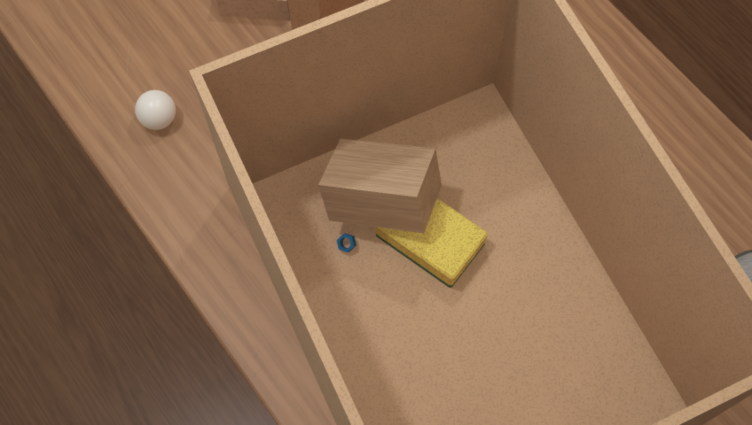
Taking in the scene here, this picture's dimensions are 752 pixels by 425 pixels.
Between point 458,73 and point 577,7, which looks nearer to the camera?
point 458,73

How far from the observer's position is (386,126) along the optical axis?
980 millimetres

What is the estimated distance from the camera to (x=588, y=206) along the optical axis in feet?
2.940

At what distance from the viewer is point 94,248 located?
5.993 feet

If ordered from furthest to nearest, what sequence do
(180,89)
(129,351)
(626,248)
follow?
(129,351), (180,89), (626,248)

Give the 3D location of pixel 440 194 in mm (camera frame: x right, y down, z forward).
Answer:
(64, -18, 953)

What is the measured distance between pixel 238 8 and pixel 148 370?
2.976 feet

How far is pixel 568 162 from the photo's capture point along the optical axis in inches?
35.30

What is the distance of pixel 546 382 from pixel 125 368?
3.465 feet

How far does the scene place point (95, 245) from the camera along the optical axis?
5.999ft

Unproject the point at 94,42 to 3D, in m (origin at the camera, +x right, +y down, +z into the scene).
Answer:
(-0.300, -0.181, 1.028)

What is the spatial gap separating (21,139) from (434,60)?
4.154ft

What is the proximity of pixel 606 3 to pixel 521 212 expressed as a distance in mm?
270

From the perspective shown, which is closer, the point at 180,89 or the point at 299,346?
the point at 299,346

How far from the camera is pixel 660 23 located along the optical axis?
79.56 inches

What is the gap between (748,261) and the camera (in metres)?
0.900

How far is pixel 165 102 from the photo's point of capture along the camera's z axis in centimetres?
95.9
